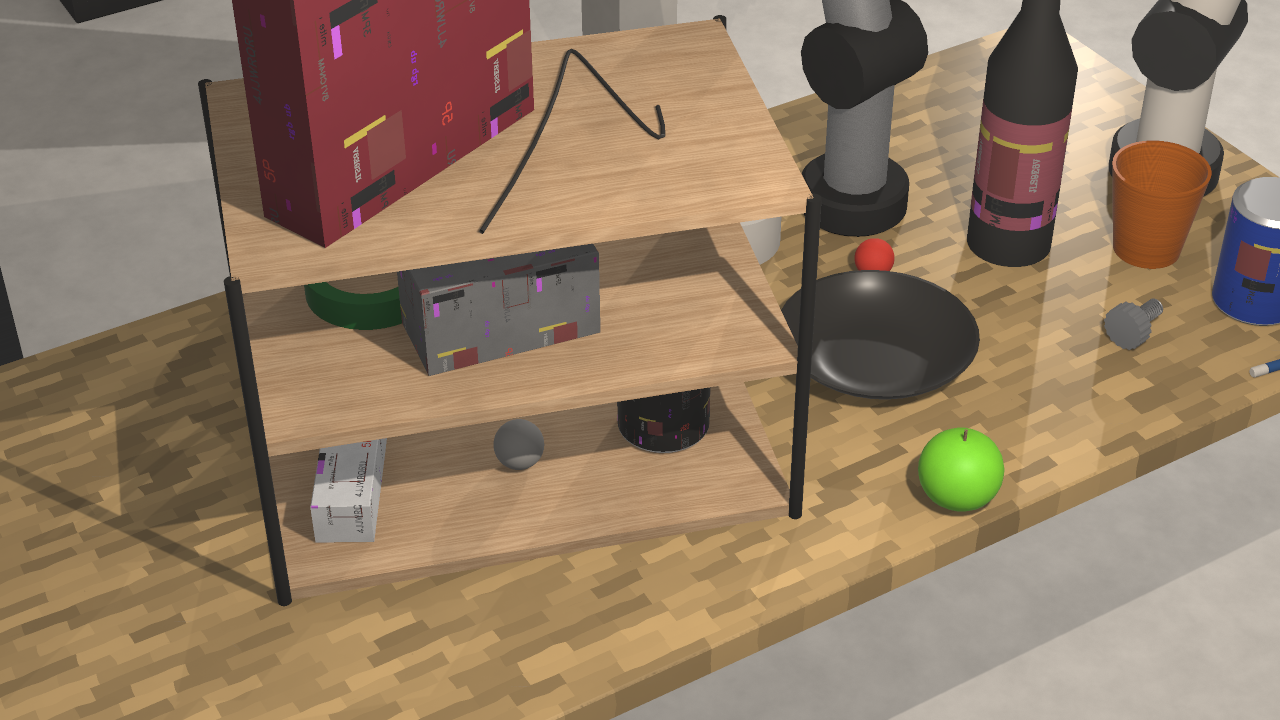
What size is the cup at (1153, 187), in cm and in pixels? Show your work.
True span ≈ 11.3 cm
Endpoints: (1125, 261), (1171, 143)
Span in the image = sqrt((1171 - 1125)^2 + (261 - 143)^2) = 127 px
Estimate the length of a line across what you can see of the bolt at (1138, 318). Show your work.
True span ≈ 5.2 cm
Endpoints: (1110, 337), (1160, 304)
Span in the image = sqrt((1160 - 1110)^2 + (337 - 304)^2) = 60 px
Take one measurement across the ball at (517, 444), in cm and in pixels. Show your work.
True span ≈ 3.9 cm
Endpoints: (493, 444), (543, 444)
Span in the image = 543 - 493 = 50 px
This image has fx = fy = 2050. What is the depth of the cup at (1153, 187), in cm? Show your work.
Distance from the camera = focal length * true span / span in the image = 2050 * 11.3 / 127 = 182.4 cm
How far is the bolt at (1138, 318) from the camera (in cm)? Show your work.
Distance from the camera = focal length * true span / span in the image = 2050 * 5.2 / 60 = 177.7 cm
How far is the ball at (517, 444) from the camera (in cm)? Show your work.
Distance from the camera = focal length * true span / span in the image = 2050 * 3.9 / 50 = 159.9 cm
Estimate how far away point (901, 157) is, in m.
1.970
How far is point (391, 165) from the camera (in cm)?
137.8
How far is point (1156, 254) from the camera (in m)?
1.817
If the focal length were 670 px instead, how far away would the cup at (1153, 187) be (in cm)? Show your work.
Distance from the camera = focal length * true span / span in the image = 670 * 11.3 / 127 = 59.6 cm
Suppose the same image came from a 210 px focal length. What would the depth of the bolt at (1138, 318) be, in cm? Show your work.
Distance from the camera = focal length * true span / span in the image = 210 * 5.2 / 60 = 18.2 cm
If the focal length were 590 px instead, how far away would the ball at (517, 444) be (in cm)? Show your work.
Distance from the camera = focal length * true span / span in the image = 590 * 3.9 / 50 = 46.0 cm
